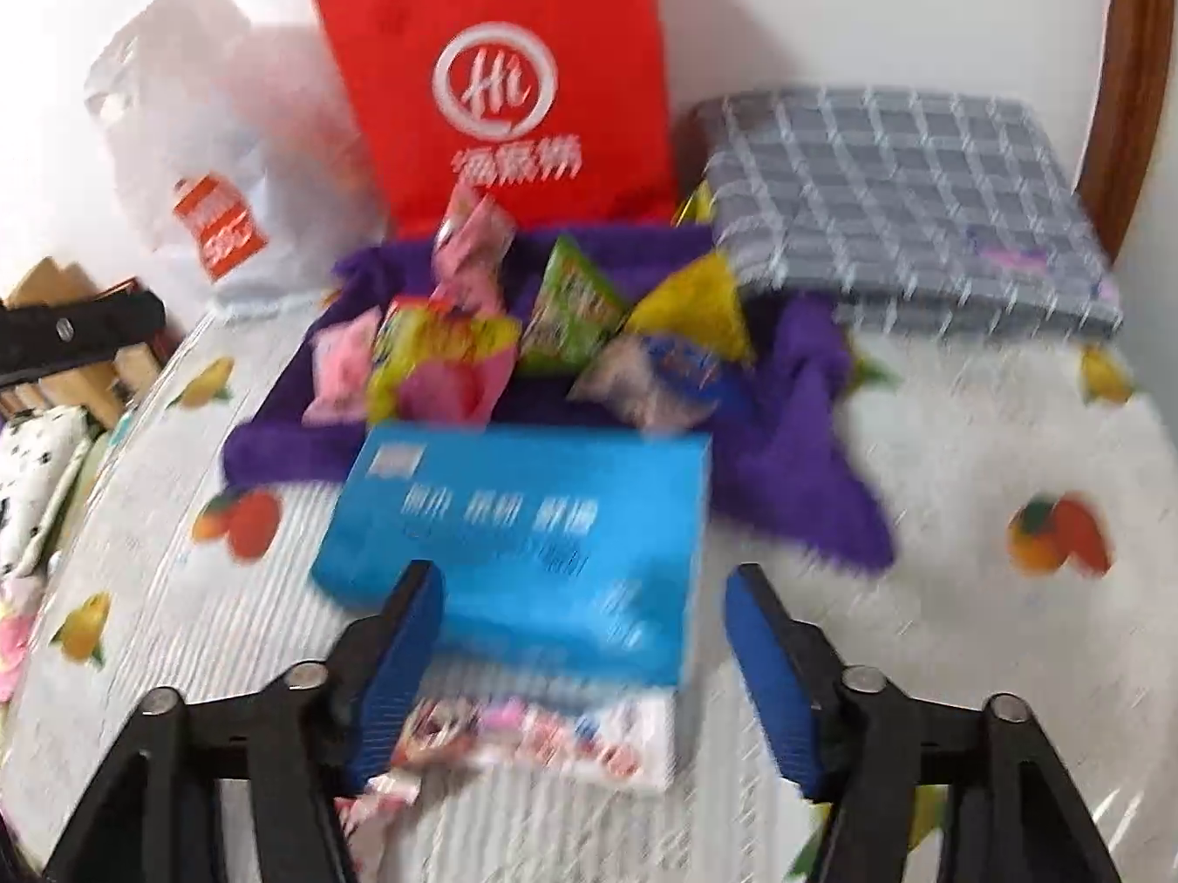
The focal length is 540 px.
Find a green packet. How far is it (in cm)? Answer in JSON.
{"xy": [579, 309], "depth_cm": 29.6}
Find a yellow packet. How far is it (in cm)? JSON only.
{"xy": [695, 305], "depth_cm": 28.5}
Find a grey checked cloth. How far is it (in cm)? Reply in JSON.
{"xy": [937, 215], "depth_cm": 30.8}
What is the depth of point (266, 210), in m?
0.350
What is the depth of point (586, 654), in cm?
17.9
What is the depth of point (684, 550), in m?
0.179
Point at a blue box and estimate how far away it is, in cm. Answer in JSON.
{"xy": [560, 538], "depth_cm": 18.7}
